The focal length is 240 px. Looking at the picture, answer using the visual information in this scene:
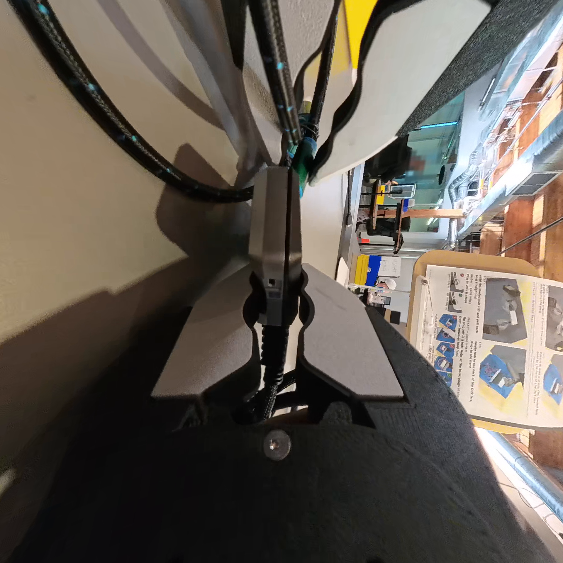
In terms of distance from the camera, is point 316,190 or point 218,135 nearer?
point 218,135

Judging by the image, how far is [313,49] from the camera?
3.17 inches

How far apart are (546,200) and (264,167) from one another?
544.8 cm

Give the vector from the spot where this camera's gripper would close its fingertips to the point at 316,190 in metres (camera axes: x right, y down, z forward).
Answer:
(0.042, -0.098, 0.131)

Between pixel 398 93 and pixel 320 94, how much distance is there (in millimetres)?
63

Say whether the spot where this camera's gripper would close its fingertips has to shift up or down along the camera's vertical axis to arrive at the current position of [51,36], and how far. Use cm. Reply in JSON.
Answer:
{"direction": "up", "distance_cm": 5.1}

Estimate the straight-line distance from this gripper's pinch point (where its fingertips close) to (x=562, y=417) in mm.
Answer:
687

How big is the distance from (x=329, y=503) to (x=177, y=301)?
0.09 meters

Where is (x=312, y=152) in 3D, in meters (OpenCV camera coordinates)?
(0.017, -0.072, 0.132)

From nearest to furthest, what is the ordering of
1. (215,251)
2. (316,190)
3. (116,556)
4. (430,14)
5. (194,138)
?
1. (116,556)
2. (430,14)
3. (194,138)
4. (215,251)
5. (316,190)

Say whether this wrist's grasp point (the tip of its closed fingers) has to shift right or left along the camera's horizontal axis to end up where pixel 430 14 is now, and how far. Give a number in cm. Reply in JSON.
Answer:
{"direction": "right", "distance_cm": 4.4}

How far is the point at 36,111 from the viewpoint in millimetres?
59

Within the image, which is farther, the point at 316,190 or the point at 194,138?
the point at 316,190

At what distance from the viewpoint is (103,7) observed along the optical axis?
69 millimetres

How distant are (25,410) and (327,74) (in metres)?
0.19

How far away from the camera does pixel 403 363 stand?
0.07 meters

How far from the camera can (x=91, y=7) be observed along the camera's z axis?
6.7cm

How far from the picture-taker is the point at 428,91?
8.5 centimetres

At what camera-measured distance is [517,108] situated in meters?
4.72

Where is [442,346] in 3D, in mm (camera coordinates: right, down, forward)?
(325, 131, 475)

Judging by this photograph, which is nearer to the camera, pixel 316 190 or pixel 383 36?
pixel 383 36

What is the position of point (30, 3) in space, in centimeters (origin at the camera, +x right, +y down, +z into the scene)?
(-5.8, -6.4, 5.4)

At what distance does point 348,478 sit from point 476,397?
0.57 metres

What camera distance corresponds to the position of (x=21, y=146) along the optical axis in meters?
0.06

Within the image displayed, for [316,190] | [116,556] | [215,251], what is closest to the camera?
[116,556]

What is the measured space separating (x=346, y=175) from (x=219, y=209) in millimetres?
375

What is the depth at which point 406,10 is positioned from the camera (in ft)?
0.23
